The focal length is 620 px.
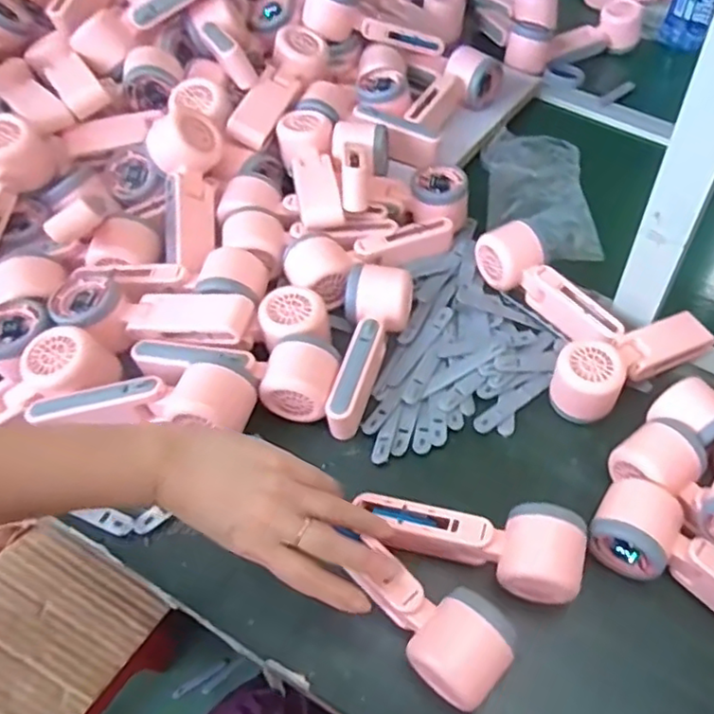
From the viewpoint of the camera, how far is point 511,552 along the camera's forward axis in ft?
1.368

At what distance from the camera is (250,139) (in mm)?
673

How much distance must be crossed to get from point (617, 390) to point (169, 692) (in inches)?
37.88

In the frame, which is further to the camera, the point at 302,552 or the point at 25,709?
the point at 25,709

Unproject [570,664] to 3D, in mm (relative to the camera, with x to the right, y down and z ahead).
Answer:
(150, 215, 402)

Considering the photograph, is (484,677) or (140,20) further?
(140,20)

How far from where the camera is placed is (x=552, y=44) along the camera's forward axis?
2.821 ft

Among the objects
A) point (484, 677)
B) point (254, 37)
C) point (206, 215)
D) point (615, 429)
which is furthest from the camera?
point (254, 37)

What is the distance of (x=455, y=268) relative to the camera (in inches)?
24.49

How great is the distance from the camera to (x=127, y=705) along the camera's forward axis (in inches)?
42.37

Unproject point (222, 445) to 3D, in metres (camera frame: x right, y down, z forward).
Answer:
(-0.078, 0.056, 0.400)

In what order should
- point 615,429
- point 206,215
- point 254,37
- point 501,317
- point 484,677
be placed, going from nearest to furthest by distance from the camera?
1. point 484,677
2. point 615,429
3. point 501,317
4. point 206,215
5. point 254,37

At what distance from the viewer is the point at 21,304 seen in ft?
1.904

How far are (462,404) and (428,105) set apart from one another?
0.376m

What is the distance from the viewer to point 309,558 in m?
0.389

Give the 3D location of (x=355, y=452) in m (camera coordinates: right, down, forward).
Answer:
(0.004, 0.080, 0.518)

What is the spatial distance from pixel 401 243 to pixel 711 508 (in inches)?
14.40

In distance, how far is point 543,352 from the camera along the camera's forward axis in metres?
0.557

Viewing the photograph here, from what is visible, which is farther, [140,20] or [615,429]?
[140,20]

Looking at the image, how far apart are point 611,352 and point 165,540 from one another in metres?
0.383

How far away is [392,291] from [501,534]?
24.2 cm

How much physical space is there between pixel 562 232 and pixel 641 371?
20.9cm

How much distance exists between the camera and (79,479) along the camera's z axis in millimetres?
378
